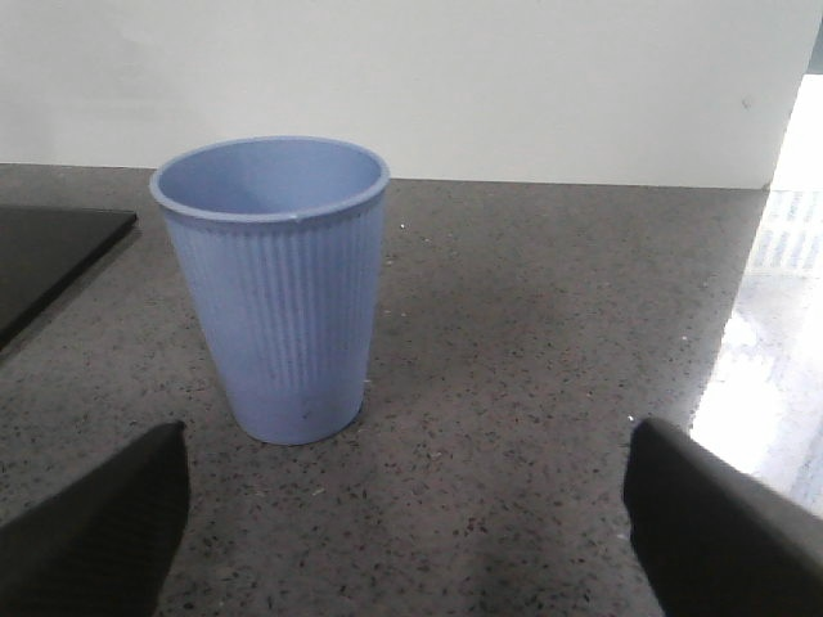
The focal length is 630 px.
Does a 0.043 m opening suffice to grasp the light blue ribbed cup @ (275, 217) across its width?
no
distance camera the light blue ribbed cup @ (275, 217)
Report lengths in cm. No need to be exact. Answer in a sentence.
The light blue ribbed cup @ (275, 217) appears at a camera distance of 20 cm.
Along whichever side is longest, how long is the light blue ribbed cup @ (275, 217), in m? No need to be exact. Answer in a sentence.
Based on the photo, the length of the light blue ribbed cup @ (275, 217) is estimated at 0.12 m.
